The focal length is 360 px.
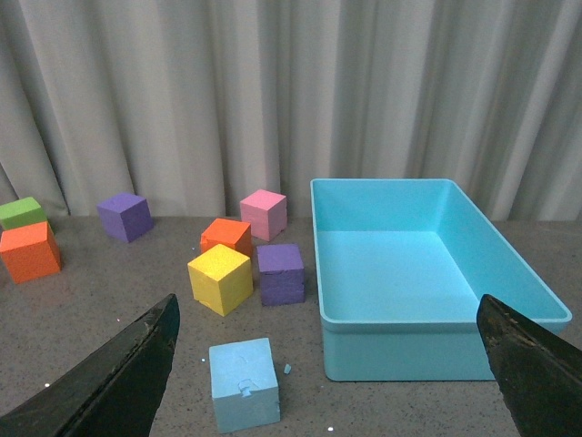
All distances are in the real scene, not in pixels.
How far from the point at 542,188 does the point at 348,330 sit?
59.8cm

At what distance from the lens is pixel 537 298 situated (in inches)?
14.73

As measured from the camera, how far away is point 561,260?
584mm

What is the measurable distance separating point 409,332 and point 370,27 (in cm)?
49.0

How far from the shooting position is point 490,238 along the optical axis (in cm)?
47.5

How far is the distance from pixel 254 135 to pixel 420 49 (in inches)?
11.81

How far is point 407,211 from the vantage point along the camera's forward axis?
634mm

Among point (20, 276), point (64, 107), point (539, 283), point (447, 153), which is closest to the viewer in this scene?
point (539, 283)

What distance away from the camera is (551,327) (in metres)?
0.330

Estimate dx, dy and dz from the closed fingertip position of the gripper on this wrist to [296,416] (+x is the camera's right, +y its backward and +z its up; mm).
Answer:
(-2, -255, -168)

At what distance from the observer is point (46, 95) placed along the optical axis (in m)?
0.599

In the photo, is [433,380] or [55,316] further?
[55,316]

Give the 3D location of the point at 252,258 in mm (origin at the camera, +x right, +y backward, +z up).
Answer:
(-63, -581, -56)

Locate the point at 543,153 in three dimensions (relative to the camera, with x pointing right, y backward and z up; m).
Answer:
(0.474, -0.674, 0.131)

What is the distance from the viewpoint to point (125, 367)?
72 millimetres

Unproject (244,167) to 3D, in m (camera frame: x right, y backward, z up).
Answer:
(-0.088, -0.675, 0.104)

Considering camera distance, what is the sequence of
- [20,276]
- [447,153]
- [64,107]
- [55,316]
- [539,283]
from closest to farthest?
[539,283] < [55,316] < [20,276] < [64,107] < [447,153]

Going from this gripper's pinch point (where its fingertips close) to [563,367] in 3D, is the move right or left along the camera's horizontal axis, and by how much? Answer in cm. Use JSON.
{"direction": "right", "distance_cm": 4.6}

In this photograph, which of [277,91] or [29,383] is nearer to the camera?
[29,383]

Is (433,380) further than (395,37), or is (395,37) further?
(395,37)

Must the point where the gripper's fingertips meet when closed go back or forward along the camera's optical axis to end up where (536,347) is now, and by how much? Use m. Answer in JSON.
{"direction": "back", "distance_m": 0.023}

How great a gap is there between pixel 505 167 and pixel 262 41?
0.498 metres

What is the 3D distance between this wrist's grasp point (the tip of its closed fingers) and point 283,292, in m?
0.385

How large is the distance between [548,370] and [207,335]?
0.416 meters

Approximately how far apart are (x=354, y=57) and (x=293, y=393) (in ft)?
1.697

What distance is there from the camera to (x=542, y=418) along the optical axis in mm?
77

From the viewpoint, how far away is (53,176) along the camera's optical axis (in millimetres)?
673
